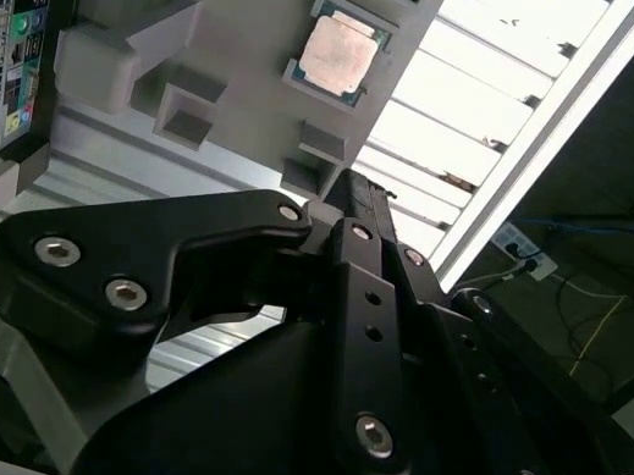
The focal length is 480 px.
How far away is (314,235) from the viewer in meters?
0.118

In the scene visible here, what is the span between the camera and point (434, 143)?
1.194ft

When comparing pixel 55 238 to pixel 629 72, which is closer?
pixel 55 238

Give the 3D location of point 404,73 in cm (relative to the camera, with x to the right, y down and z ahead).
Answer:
(6.2, -11.5, 33.5)

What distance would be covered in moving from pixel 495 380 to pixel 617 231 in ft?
4.560

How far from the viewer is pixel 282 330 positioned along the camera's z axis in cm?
8.6

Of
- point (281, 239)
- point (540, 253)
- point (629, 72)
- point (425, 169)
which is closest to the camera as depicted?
point (281, 239)

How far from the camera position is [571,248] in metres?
1.322

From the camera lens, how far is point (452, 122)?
0.354 metres

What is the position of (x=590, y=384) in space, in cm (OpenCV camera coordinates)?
(94.1, 50.4, 164.8)

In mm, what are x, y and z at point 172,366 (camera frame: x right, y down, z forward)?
(-147, 132, 497)

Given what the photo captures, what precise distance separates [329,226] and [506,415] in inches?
2.49

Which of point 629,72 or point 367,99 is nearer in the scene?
point 367,99

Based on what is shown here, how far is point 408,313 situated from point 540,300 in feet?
4.919

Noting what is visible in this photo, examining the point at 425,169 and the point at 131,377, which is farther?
the point at 425,169

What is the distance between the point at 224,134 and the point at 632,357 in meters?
1.704

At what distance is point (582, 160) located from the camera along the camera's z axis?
3.872 feet

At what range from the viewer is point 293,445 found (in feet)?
0.217

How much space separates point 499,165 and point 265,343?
0.334 metres

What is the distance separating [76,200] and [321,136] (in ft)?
0.720

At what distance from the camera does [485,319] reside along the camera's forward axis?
11.2 cm

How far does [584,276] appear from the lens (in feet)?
4.558

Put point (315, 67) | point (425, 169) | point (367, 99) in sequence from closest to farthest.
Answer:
point (315, 67) < point (367, 99) < point (425, 169)
